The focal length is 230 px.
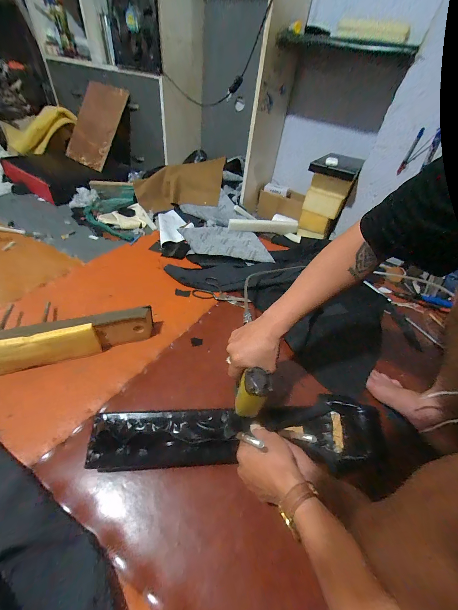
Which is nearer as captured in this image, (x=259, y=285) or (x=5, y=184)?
(x=259, y=285)

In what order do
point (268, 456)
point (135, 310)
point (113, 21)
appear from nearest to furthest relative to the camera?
point (268, 456), point (135, 310), point (113, 21)

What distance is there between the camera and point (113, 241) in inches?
36.36

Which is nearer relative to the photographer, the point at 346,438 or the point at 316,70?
the point at 346,438

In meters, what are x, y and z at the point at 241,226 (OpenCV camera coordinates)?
(0.057, -0.360, 1.053)

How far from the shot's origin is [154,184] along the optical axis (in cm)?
112.0

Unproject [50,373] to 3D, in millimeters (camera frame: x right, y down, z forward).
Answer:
(-412, 158, 529)

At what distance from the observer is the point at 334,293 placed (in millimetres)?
387

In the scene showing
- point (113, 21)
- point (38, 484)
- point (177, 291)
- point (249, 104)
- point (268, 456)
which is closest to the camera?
point (268, 456)

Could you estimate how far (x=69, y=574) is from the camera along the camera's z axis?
32.7 centimetres

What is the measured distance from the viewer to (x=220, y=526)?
37.7cm

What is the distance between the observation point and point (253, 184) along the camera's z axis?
119.3cm

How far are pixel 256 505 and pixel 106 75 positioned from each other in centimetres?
189.0

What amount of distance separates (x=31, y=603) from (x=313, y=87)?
1832mm

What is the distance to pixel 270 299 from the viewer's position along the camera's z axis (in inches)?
31.30

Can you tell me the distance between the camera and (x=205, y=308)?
74.2 cm

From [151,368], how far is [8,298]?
522mm

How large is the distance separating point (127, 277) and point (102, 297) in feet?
0.355

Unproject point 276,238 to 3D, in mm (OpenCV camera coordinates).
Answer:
(225, -315, 1086)

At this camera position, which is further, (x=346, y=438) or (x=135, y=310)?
(x=135, y=310)

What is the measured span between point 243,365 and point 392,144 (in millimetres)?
968

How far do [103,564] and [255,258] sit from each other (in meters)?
0.856

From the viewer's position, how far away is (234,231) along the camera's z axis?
41.33 inches
